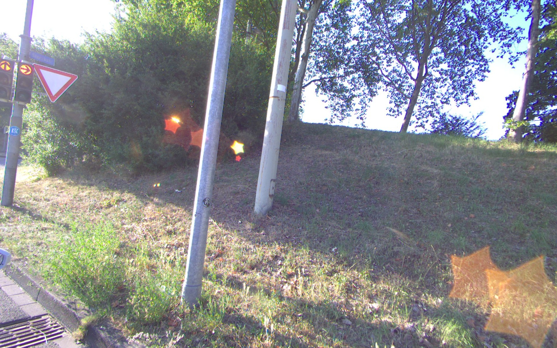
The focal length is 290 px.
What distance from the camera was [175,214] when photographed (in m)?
5.99

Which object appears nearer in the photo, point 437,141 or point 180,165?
point 180,165

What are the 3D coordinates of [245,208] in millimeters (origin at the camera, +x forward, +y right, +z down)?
(5944, -715, 541)

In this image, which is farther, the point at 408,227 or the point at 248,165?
the point at 248,165

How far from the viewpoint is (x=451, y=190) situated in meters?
6.81

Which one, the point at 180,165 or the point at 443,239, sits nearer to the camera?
the point at 443,239

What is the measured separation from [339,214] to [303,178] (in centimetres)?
220

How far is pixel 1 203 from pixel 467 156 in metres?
12.2

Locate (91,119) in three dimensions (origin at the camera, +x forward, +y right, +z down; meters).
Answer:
(8.97, -5.89, -1.87)

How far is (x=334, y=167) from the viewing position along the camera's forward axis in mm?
8620

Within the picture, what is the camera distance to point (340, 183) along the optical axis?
7378 mm

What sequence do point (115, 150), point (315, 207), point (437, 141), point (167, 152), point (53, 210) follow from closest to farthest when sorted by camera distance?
point (315, 207) → point (53, 210) → point (115, 150) → point (167, 152) → point (437, 141)

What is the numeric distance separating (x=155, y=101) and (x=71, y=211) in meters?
4.08

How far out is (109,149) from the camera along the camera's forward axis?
354 inches

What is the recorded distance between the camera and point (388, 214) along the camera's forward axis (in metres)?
5.79

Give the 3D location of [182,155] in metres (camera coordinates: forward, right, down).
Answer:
(8.91, -3.02, -0.80)

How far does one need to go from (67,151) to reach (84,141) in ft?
1.89

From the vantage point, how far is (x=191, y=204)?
21.0 feet

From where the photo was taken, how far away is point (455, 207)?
601 centimetres

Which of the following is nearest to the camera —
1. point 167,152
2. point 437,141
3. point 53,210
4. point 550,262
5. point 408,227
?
point 550,262

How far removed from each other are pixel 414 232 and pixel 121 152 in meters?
7.76

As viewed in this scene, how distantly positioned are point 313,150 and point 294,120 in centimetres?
399

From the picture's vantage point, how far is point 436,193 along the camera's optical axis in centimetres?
675
